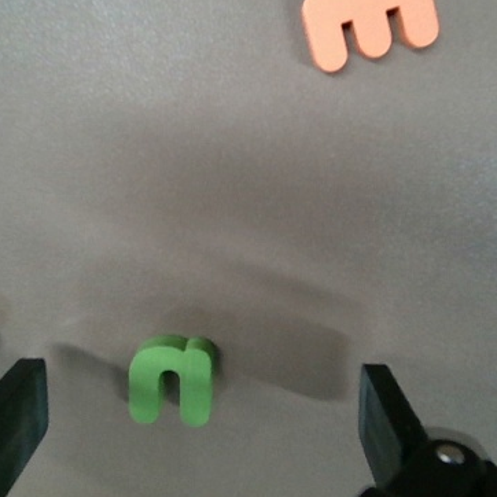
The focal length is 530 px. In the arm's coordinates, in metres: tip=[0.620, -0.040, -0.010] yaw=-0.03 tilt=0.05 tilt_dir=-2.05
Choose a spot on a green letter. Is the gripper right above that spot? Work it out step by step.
Green letter: pixel (188, 359)
Going straight down, the gripper lands at: (204, 388)
Offset right in the picture ≈ -0.002 m
Offset up in the picture ≈ 0.016 m
Picture right, in the arm's axes = (cos(yaw), sin(yaw)) = (cos(-0.03), sin(-0.03)) = (1.000, -0.030)
Picture up, in the arm's axes = (-sin(yaw), cos(yaw)) = (0.030, 1.000)
Move = offset right * picture right + offset up * picture up = -0.002 * (1.000, -0.030) + 0.016 * (0.030, 1.000) = (-0.002, 0.016) m
Goal = tip + move = (0.620, -0.040) + (-0.002, 0.016) = (0.618, -0.024) m
Distance to move = sqrt((-0.002)^2 + 0.016^2) = 0.016 m
Lined up (within 0.02 m)? 0.016 < 0.02, so yes
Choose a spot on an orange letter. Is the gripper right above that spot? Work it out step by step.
Orange letter: pixel (360, 2)
Going straight down, the gripper lands at: (204, 388)
Offset right in the picture ≈ 0.044 m
Offset up in the picture ≈ 0.110 m
Picture right, in the arm's axes = (cos(yaw), sin(yaw)) = (cos(-0.03), sin(-0.03)) = (1.000, -0.030)
Picture up, in the arm's axes = (-sin(yaw), cos(yaw)) = (0.030, 1.000)
Move = offset right * picture right + offset up * picture up = 0.044 * (1.000, -0.030) + 0.110 * (0.030, 1.000) = (0.047, 0.109) m
Goal = tip + move = (0.620, -0.040) + (0.047, 0.109) = (0.667, 0.069) m
Distance to move = sqrt(0.047^2 + 0.109^2) = 0.119 m
Lined up (within 0.02 m)? 0.119 >= 0.02, so no
